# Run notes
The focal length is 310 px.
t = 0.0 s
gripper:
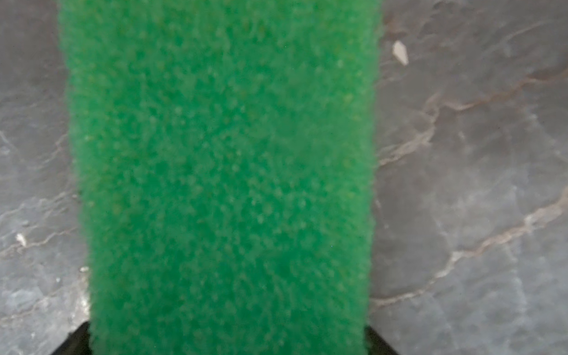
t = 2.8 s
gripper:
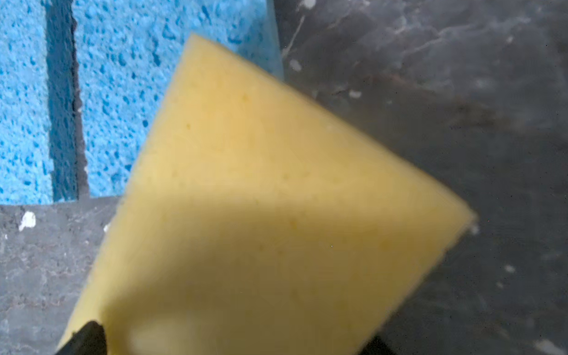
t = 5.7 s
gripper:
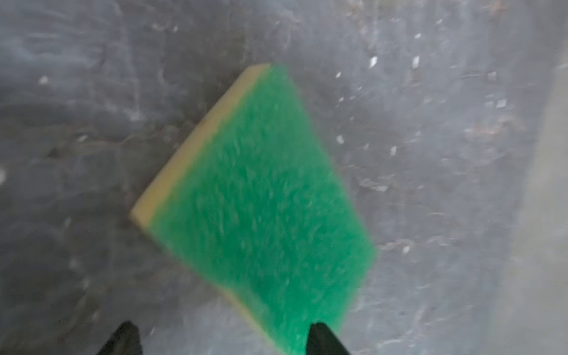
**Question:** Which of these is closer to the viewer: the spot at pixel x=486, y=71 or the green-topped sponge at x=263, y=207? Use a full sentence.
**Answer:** Comparing the spot at pixel x=486, y=71 with the green-topped sponge at x=263, y=207, the nearer to the camera is the green-topped sponge at x=263, y=207.

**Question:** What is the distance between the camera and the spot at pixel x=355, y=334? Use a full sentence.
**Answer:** The camera is separated from the spot at pixel x=355, y=334 by 22.2 centimetres.

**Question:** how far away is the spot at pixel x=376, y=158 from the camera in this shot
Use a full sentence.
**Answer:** In this image, the depth of the spot at pixel x=376, y=158 is roughly 20.4 centimetres.

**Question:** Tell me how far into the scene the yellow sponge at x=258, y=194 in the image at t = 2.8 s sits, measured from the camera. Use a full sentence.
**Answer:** Looking through the camera, the yellow sponge at x=258, y=194 in the image at t = 2.8 s is about 7.2 centimetres away.

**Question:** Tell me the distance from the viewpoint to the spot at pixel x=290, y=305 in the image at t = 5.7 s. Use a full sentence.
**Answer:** By my estimate, the spot at pixel x=290, y=305 in the image at t = 5.7 s is 13.6 centimetres from the camera.

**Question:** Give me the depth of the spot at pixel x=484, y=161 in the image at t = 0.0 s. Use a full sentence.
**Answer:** The spot at pixel x=484, y=161 in the image at t = 0.0 s lies at roughly 10.3 centimetres from the camera.

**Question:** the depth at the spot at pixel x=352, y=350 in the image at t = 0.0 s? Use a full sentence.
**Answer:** The depth of the spot at pixel x=352, y=350 in the image at t = 0.0 s is 8.5 centimetres.

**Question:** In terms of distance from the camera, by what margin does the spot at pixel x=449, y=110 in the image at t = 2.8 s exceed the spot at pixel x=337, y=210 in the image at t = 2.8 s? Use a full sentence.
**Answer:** From the camera, the spot at pixel x=449, y=110 in the image at t = 2.8 s is more distant than the spot at pixel x=337, y=210 in the image at t = 2.8 s by 2.7 centimetres.

